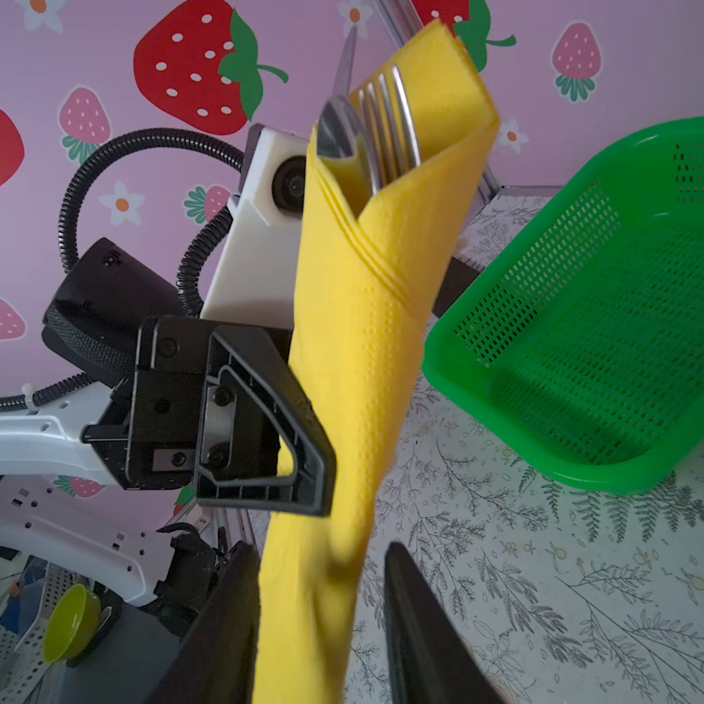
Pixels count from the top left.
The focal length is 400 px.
For alignment with the utensils at (373,134), is a left correction of the hand required? Answer yes or no.

No

What lateral offset do the fingertips have to make up to be aligned with the paper napkin at (356,341) in centimetres? Answer in a sentence.

Seen from the wrist camera, the paper napkin at (356,341) is offset from the fingertips by 0.9 cm to the right.

Say the depth of the utensils at (373,134). Answer in centimetres. Answer in a sentence.

The utensils at (373,134) sits 9.4 cm from the camera.

